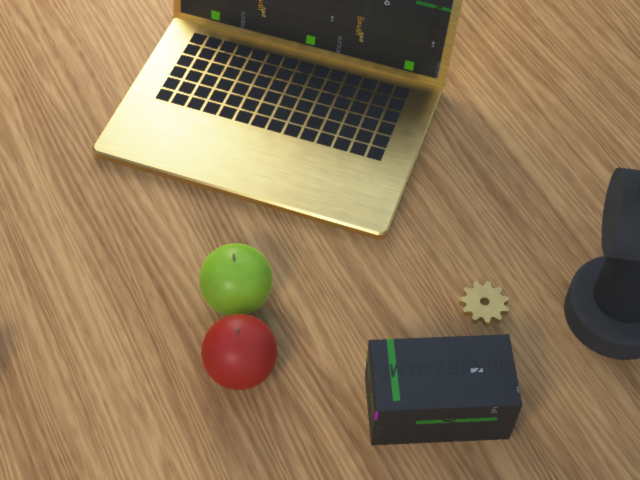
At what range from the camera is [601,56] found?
48.45 inches

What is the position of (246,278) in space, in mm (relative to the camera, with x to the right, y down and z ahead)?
(-68, 36, 969)

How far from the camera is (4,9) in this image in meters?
1.260

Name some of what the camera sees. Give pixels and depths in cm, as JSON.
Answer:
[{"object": "laptop", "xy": [290, 103], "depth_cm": 116.1}]

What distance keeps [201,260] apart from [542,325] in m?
0.343

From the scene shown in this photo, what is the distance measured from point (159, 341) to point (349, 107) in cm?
34.7

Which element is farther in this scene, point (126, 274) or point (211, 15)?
point (211, 15)

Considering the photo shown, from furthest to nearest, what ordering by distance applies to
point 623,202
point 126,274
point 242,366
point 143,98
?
point 143,98
point 126,274
point 242,366
point 623,202

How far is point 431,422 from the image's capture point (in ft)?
2.971

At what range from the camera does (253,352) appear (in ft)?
3.034

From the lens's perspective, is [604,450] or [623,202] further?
[604,450]

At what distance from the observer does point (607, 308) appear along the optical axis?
974mm

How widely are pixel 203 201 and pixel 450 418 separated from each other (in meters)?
0.361

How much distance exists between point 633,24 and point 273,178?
0.498 m

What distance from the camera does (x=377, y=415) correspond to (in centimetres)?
88.9

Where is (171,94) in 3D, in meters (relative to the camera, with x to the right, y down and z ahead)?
(-0.165, -0.162, 1.166)

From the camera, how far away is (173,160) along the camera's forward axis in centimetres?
111.2

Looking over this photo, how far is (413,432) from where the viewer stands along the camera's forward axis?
92.0 cm
